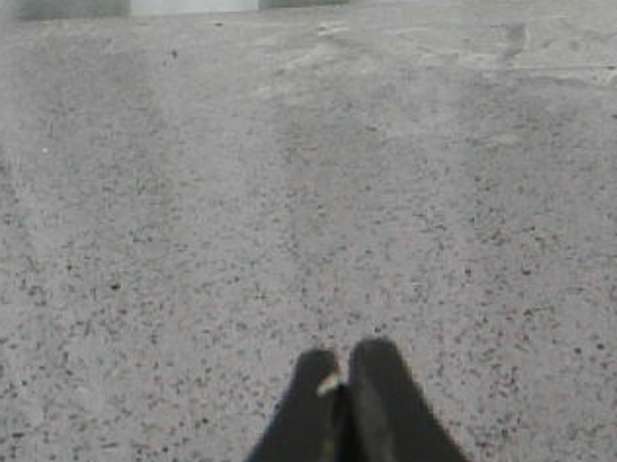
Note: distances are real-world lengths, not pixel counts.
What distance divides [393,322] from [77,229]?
0.494 ft

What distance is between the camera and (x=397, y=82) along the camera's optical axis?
21.46 inches

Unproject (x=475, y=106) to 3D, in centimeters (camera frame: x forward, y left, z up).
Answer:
(50.0, -8.8, 6.6)

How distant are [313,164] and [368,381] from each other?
1.133 ft

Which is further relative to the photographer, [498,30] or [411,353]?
[498,30]

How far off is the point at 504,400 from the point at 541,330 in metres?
0.04

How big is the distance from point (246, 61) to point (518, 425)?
380 millimetres

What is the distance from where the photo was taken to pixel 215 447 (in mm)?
271

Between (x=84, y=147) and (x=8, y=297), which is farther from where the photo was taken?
(x=84, y=147)

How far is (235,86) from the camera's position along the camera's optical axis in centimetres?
55.7

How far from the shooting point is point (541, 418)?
0.892 ft

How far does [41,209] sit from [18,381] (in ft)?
0.43

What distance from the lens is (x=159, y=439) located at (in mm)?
277

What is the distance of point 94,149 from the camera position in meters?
0.48

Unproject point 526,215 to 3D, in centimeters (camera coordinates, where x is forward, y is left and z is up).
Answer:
(38.2, -8.7, 0.6)

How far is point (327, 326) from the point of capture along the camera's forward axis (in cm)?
32.1

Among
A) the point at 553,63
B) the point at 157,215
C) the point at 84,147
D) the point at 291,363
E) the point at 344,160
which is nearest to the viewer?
the point at 291,363

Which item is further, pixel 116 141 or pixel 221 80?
pixel 221 80

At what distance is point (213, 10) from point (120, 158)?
302 mm

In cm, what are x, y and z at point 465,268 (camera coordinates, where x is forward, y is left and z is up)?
(34.9, -5.7, -1.3)

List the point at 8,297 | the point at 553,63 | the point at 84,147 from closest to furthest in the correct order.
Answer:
1. the point at 8,297
2. the point at 84,147
3. the point at 553,63

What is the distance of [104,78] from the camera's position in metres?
0.58

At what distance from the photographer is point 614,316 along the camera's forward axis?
314 mm
